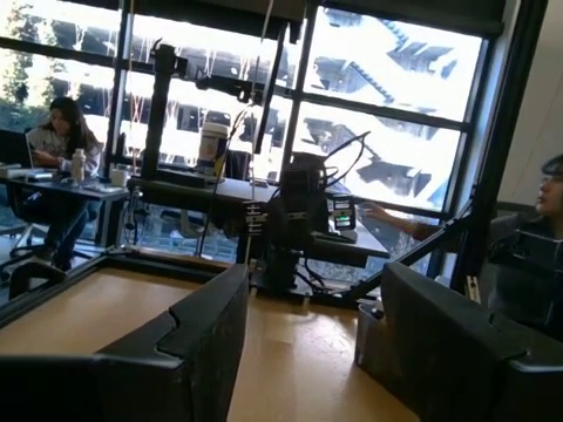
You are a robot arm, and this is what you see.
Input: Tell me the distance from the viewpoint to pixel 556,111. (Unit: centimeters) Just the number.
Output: 258.2
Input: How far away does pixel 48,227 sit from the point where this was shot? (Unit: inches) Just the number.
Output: 95.2
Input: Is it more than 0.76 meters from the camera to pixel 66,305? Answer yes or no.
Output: No.
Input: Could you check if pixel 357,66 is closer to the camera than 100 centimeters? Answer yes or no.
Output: No.
